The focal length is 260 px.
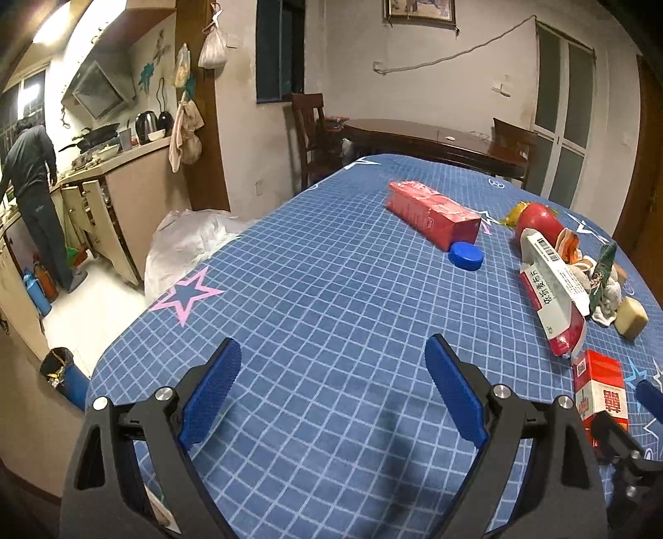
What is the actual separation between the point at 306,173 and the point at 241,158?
61.6 cm

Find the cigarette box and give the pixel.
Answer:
(601, 390)

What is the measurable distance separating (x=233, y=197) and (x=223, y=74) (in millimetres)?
744

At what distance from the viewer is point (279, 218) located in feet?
1.051

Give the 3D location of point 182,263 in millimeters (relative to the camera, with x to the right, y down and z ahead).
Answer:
(-700, -50, 1032)

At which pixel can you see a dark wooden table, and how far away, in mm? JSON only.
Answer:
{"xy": [431, 139], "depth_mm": 960}

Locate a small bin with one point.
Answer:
[62, 375]

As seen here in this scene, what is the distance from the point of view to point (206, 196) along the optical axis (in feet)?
4.334

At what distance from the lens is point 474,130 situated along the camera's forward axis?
64.80 inches

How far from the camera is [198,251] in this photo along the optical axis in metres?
1.091

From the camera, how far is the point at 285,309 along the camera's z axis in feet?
0.628

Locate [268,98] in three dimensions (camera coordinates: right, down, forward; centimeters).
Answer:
(-46.8, -125.9, 145.5)

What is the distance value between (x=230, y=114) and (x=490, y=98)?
6.467 ft

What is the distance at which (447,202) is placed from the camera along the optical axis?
28.8cm

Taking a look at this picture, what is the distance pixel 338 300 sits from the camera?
0.656 ft

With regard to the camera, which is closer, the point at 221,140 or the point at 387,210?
the point at 387,210

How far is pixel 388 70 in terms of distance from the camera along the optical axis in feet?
5.298

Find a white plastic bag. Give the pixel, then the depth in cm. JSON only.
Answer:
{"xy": [187, 245], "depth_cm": 108.4}

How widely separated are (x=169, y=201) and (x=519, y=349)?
1596 mm

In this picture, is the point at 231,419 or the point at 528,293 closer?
the point at 231,419

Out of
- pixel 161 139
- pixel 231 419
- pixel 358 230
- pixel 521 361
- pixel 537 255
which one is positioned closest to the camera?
pixel 231 419

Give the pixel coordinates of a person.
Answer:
[35, 199]
